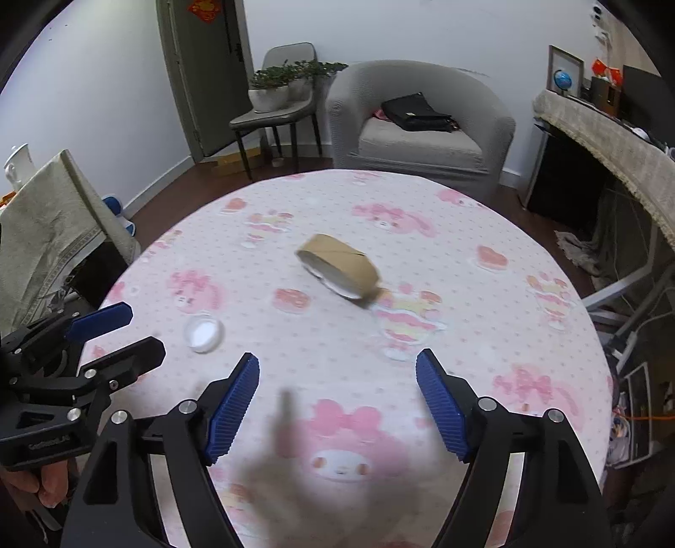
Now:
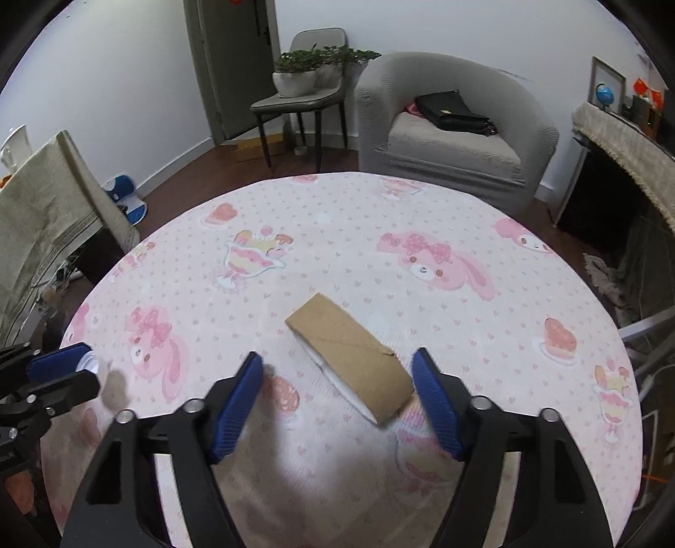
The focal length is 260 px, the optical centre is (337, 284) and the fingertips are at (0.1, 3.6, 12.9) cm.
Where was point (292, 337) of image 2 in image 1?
[300, 265]
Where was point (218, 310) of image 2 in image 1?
[246, 261]
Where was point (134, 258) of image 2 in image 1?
[163, 243]
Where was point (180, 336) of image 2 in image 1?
[218, 281]
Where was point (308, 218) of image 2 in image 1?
[301, 201]
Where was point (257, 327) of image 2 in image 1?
[276, 266]
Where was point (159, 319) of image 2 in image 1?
[198, 275]
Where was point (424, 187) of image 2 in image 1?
[385, 175]
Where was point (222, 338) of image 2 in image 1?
[251, 276]
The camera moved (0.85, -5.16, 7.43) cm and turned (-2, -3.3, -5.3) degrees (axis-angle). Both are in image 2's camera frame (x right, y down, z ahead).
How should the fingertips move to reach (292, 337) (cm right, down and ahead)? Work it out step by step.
Same point in image 1: (300, 265)
Lens distortion: small
Without the rotation = (300, 265) rotated by (2, 3.3, 5.3) degrees = (317, 253)
Shift in y = 253 − 337 = -84 px
Pixels from centre = 253 − 284 = -31 px
Depth = (focal length × move down − pixels from centre × move ahead) ÷ shift = (260 × (-5.16) − (-31) × 7.43) ÷ (-84) = (-1341.6 − (-230.33)) ÷ (-84) = -1111.27 ÷ (-84) = 13.2 cm
Right of the camera = (x − centre x) × depth ÷ focal length = (292 − 337) × 13.2 ÷ 260 = -2.3 cm
Down from the camera = (y − centre y) × depth ÷ focal length = (337 − 284) × 13.2 ÷ 260 = 2.7 cm
From the fingertips = (right, down, depth) − fingertips = (-2.3, 2.7, 13.2) − (0.1, 3.6, 12.9) = (-2.4, -0.9, 0.3) cm
Would the fingertips close on that exact spot? maybe
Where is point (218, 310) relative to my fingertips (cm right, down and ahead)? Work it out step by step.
Same point in image 1: (246, 261)
Lens distortion: too large to triangulate
Estimated depth ≈ 15.0 cm
Right of the camera ≈ -7.4 cm
Down from the camera ≈ 1.7 cm
From the fingertips = (right, down, depth) − fingertips = (-7.4, 1.7, 15.0) − (0.1, 3.6, 12.9) = (-7.5, -1.9, 2.1) cm
Would the fingertips close on that exact spot? no
